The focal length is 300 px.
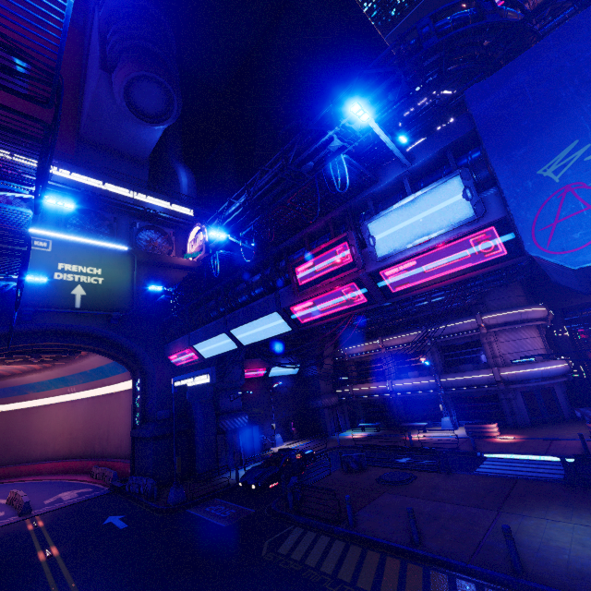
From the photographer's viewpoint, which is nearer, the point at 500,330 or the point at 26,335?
the point at 26,335

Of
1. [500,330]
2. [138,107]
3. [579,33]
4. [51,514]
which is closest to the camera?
[579,33]

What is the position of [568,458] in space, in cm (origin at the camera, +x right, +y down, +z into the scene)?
(1454, 869, 1575)

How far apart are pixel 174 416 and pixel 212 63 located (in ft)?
219

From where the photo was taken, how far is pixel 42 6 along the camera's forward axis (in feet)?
119

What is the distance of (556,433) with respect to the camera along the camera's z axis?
804 inches

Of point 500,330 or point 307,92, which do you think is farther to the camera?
point 307,92

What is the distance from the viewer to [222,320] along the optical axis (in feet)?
60.8

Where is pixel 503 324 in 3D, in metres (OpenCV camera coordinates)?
(17.60, 2.46, 24.97)

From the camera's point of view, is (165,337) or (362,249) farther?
(165,337)

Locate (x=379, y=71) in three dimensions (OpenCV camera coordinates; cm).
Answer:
(491, -1300, 1716)

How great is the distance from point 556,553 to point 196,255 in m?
33.4

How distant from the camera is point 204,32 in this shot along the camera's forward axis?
5303cm

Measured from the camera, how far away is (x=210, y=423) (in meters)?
22.9

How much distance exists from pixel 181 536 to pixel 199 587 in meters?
4.58

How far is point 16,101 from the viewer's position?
3098 centimetres

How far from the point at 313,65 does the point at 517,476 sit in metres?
73.6

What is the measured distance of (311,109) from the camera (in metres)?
71.0

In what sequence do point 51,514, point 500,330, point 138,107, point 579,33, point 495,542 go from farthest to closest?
point 138,107
point 500,330
point 51,514
point 495,542
point 579,33

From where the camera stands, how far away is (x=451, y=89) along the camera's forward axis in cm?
4162

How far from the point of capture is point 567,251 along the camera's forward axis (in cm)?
704

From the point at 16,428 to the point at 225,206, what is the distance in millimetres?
38017

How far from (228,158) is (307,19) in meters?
30.3
